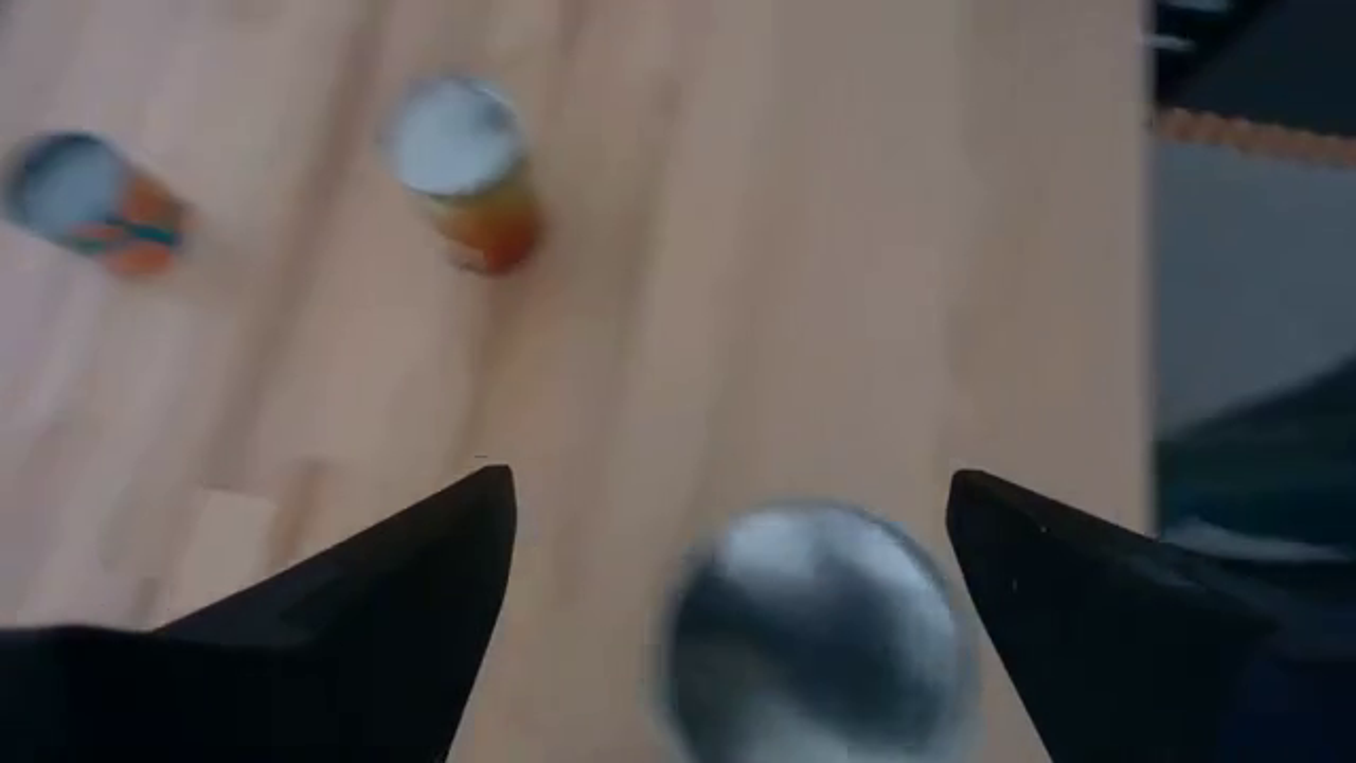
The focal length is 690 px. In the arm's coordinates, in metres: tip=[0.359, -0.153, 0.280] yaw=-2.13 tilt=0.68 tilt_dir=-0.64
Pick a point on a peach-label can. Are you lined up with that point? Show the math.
Peach-label can: at (81, 198)
Where the gripper would land if it went straight down: (717, 540)
Gap right in the image ≈ -0.329 m
Gap up in the image ≈ 0.205 m
Image right, in the arm's axes = (cos(yaw), sin(yaw)) = (cos(-2.13), sin(-2.13)) = (-0.531, -0.848)
Image up, in the arm's axes = (-sin(yaw), cos(yaw)) = (0.848, -0.531)
Move = gap right × image right + gap up × image up = -0.329 × (-0.531, -0.848) + 0.205 × (0.848, -0.531) = (0.349, 0.170) m
Goal = tip + move = (0.359, -0.153) + (0.349, 0.170) = (0.708, 0.017) m
Length of the move = √(0.349² + 0.170²) = 0.388 m
Lined up (within 0.02 m)? 0.388 ≥ 0.02, so no
